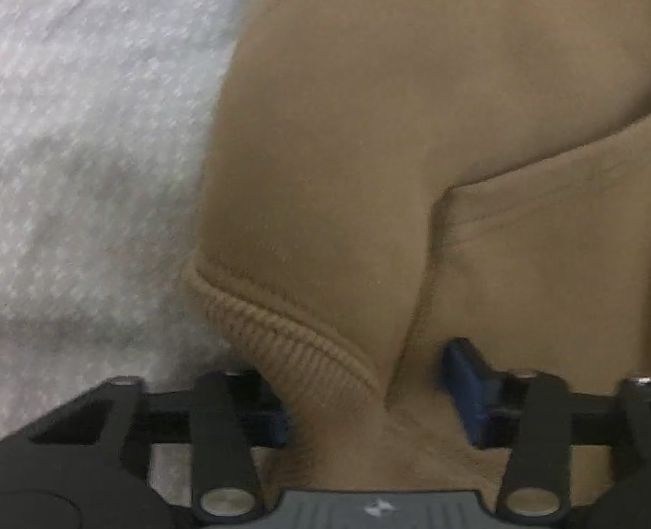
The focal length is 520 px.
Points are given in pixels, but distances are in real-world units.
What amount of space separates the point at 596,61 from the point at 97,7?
18.0 centimetres

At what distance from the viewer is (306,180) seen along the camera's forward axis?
0.124m

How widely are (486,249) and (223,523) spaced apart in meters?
0.115

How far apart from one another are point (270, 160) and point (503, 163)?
7.2cm

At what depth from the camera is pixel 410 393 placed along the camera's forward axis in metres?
0.154

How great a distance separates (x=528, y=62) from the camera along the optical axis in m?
0.147

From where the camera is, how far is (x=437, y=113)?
0.139 meters

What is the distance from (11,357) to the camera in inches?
5.33

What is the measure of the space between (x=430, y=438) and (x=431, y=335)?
0.110 ft

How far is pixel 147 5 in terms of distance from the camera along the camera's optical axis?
0.165 metres

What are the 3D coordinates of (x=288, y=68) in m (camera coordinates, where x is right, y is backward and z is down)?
(-0.010, -0.128, -0.051)

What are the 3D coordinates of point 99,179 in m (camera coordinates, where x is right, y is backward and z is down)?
(-0.072, -0.151, -0.026)

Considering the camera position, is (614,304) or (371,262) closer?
(371,262)

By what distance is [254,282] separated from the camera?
0.405ft

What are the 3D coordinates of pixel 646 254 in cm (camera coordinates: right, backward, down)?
(11.3, -15.7, -0.2)

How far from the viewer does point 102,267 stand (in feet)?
0.482

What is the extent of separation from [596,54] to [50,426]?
0.623 ft

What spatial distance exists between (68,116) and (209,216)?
71mm

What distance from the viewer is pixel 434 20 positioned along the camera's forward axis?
5.43 inches

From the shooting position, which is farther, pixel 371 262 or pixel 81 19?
pixel 81 19
